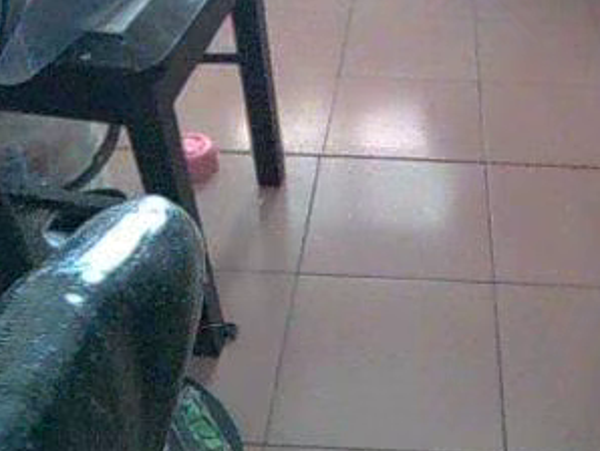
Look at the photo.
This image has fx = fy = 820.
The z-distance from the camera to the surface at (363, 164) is 130 centimeters.
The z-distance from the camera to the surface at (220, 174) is 131 centimeters.
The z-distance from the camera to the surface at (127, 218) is 9 centimeters.
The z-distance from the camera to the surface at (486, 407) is 94 centimeters.
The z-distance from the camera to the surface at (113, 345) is 8 centimeters.
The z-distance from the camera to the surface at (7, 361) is 7 centimeters.
